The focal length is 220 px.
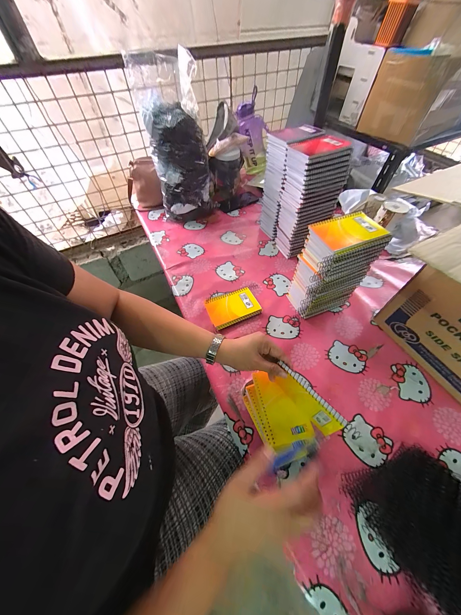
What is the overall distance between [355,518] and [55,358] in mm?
482

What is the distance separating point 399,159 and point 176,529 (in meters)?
1.24

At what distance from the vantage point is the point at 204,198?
2.544ft

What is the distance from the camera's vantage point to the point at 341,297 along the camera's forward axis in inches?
21.73

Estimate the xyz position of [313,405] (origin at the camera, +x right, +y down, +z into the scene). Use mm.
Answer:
(153, 181, 407)

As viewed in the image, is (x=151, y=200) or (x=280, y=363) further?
(x=151, y=200)

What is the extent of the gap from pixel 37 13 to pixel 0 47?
254mm

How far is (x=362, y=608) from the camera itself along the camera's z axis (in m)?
0.29

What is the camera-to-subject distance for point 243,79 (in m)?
0.85

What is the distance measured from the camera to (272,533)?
250mm

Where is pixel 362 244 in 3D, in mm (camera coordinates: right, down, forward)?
(244, -116, 404)

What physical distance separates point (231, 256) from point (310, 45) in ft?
3.12

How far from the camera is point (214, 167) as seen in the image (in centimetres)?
85.8

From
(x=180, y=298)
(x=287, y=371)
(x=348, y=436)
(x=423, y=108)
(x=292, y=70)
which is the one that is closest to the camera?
(x=287, y=371)

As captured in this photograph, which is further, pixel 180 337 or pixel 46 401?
pixel 180 337

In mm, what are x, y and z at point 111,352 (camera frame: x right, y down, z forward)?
(-145, 55, 268)

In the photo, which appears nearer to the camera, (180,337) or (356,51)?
(180,337)

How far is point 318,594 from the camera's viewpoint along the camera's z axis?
30.2 centimetres

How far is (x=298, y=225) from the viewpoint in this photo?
2.021 ft

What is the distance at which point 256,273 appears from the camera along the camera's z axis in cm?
66.8

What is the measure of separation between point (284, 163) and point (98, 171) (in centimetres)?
70.6

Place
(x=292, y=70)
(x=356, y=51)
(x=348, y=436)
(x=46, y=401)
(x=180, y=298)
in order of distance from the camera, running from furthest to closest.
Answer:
(x=292, y=70)
(x=356, y=51)
(x=180, y=298)
(x=348, y=436)
(x=46, y=401)

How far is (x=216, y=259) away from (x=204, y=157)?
1.019 feet
